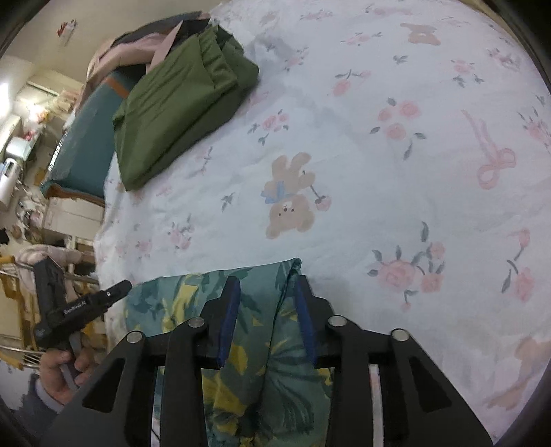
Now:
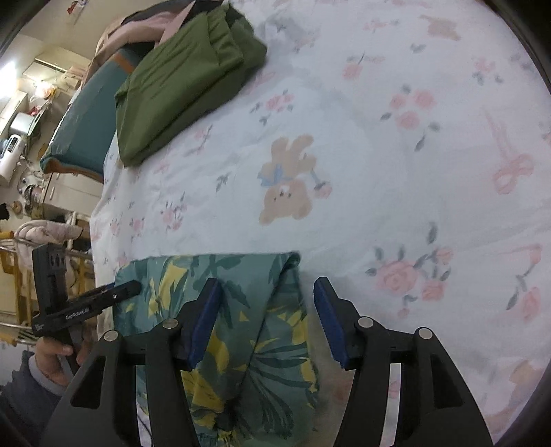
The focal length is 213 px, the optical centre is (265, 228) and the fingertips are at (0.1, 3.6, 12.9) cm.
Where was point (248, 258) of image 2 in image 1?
[255, 269]
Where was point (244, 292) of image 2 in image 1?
[254, 299]
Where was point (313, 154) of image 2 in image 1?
[312, 170]
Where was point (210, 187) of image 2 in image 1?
[216, 207]
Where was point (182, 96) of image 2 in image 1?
[181, 119]
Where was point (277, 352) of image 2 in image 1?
[292, 351]
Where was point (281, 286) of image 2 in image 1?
[288, 291]
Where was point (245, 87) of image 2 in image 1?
[240, 108]
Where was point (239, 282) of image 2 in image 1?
[248, 292]
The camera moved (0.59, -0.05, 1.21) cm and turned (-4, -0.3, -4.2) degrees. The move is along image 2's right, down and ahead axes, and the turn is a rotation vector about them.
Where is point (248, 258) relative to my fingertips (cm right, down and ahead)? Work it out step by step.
In image 1: (255, 269)
Lens distortion: small
Without the rotation = (255, 269) rotated by (4, 0.3, 4.2) degrees = (254, 253)
Disparity in x = 254 − 248 = 6 px, too small to triangulate
Estimated depth ≈ 13.0 cm
Right of the camera = (x − centre x) × depth ÷ focal length = (248 − 265) × 13.0 ÷ 213 = -1.0 cm
Down from the camera = (y − centre y) × depth ÷ focal length = (258 − 228) × 13.0 ÷ 213 = 1.8 cm
From the fingertips = (right, down, depth) − fingertips = (-1.0, 1.8, 13.0) − (0.1, 3.6, 12.9) = (-1.1, -1.8, 0.1) cm
Is that point where the fingertips would close? maybe
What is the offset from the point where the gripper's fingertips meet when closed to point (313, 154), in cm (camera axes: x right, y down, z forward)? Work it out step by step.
In image 1: (312, 170)
Lens distortion: small
Without the rotation = (312, 170) rotated by (4, 0.3, 4.2) degrees = (319, 157)
Disparity in x = 319 − 313 = 6 px, too small to triangulate
Estimated depth ≈ 13.7 cm
Right of the camera ≈ 3.3 cm
Down from the camera ≈ -5.1 cm
From the fingertips = (right, down, depth) − fingertips = (3.3, -5.1, 13.7) − (0.1, 3.6, 12.9) = (3.2, -8.7, 0.8) cm
Is that point where the fingertips would close? no
